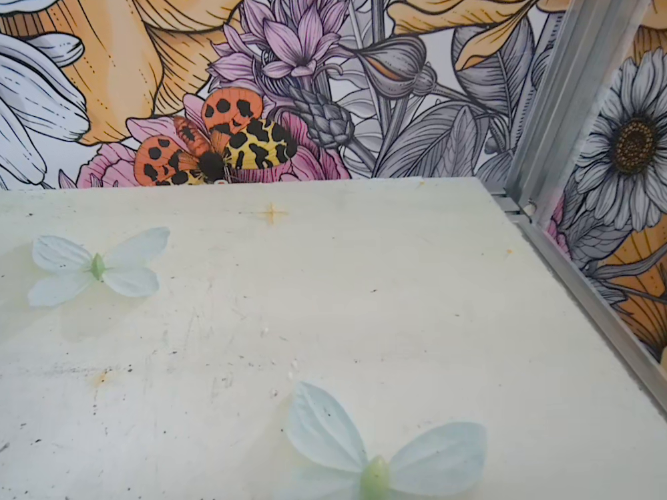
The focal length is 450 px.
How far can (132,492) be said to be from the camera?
190mm

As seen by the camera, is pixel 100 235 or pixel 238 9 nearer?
pixel 100 235

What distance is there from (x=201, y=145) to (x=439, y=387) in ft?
0.982

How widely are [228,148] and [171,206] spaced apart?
82 mm

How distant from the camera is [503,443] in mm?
235

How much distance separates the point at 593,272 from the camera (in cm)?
43.4

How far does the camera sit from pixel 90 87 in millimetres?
382

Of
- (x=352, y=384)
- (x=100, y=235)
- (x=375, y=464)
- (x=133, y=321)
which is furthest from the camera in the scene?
(x=100, y=235)

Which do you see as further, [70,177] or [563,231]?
[563,231]

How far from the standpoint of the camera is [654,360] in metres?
0.367

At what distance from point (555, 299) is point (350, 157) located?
8.81 inches

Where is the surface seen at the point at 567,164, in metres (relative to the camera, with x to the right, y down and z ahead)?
(0.215, -0.069, 0.469)

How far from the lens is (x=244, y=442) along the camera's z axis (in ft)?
0.714

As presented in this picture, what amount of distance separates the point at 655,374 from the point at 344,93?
0.323m

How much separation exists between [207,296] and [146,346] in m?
0.056

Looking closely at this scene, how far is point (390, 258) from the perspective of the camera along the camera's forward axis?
0.355m

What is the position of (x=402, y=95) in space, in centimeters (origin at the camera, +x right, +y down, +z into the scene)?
(5.8, -12.6, 44.2)

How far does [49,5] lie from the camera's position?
0.347 metres

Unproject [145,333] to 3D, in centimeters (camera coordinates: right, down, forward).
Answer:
(-12.0, 5.0, 27.0)

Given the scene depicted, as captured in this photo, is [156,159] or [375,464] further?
[156,159]

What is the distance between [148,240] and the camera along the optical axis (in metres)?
0.347

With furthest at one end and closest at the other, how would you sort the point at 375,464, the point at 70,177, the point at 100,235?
1. the point at 70,177
2. the point at 100,235
3. the point at 375,464

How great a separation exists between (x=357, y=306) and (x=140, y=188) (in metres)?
0.235
